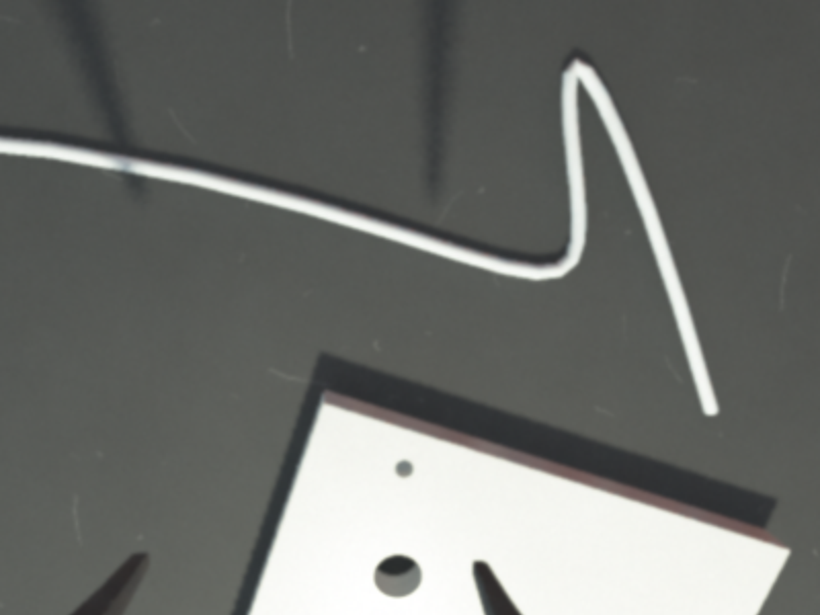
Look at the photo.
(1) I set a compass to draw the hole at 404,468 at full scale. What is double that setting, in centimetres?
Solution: 0.7cm.
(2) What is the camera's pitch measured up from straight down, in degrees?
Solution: 11 deg.
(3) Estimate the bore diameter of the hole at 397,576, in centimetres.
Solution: 1.9cm.
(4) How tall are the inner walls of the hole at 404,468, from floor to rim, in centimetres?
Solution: 0.5cm.
